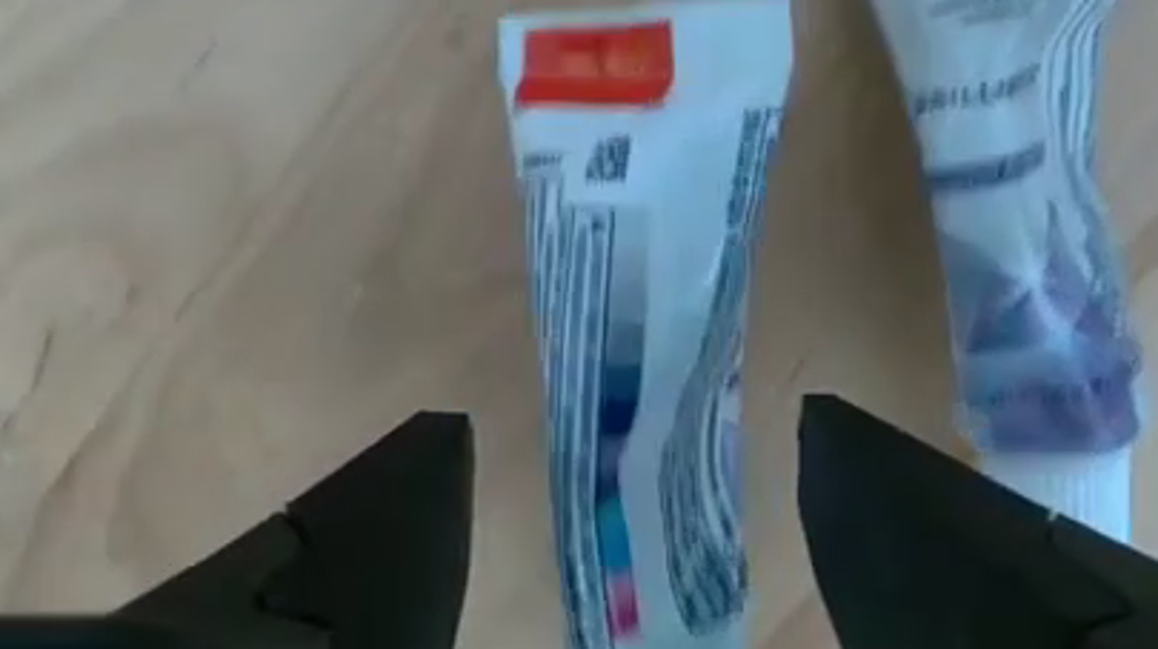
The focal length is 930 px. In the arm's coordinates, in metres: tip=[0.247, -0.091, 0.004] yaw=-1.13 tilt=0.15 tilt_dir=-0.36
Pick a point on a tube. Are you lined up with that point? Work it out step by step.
Tube: at (647, 481)
Where the gripper would land: (630, 427)
Error right in the picture ≈ 0.001 m
Error up in the picture ≈ -0.003 m
Picture right, in the arm's axes = (cos(yaw), sin(yaw)) = (cos(-1.13), sin(-1.13)) = (0.427, -0.904)
Picture up, in the arm's axes = (-sin(yaw), cos(yaw)) = (0.904, 0.427)
Move = error right · picture right + error up · picture up = 0.001 · (0.427, -0.904) + (-0.003) · (0.904, 0.427) = (-0.002, -0.002) m
Goal = tip + move = (0.247, -0.091) + (-0.002, -0.002) = (0.245, -0.093) m
Distance to move = √((-0.002)² + (-0.002)²) = 0.003 m
Lined up (within 0.02 m)? 0.003 < 0.02, so yes
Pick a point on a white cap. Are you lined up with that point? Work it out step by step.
White cap: at (1073, 484)
Where the gripper would land: (630, 427)
Error right in the picture ≈ 0.054 m
Error up in the picture ≈ -0.008 m
Picture right, in the arm's axes = (cos(yaw), sin(yaw)) = (cos(-1.13), sin(-1.13)) = (0.427, -0.904)
Picture up, in the arm's axes = (-sin(yaw), cos(yaw)) = (0.904, 0.427)
Move = error right · picture right + error up · picture up = 0.054 · (0.427, -0.904) + (-0.008) · (0.904, 0.427) = (0.016, -0.052) m
Goal = tip + move = (0.247, -0.091) + (0.016, -0.052) = (0.263, -0.143) m
Distance to move = √(0.016² + (-0.052)²) = 0.054 m
Lined up (within 0.02 m)? 0.054 ≥ 0.02, so no
